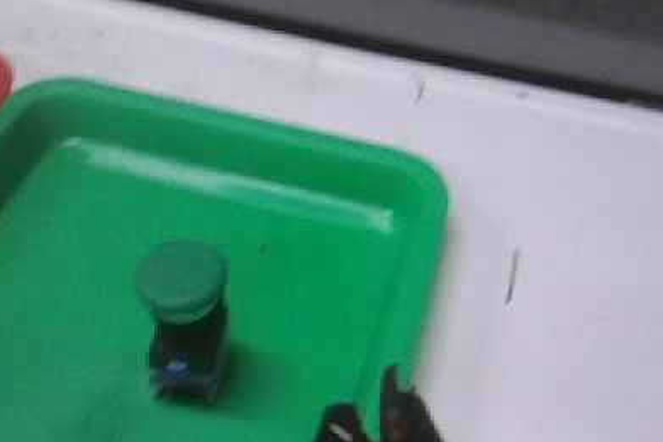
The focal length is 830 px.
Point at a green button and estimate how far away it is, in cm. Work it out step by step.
Location: (183, 273)
Edges: (152, 308), (212, 248)
Apparent span = sqrt((212 - 152)^2 + (308 - 248)^2) = 85 px
Actual span: about 3.6 cm
Depth = focal length * actual span / apparent span = 830 * 3.6 / 85 = 35.2 cm
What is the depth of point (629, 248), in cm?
48.1
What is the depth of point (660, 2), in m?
0.501
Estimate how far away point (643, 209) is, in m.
0.503
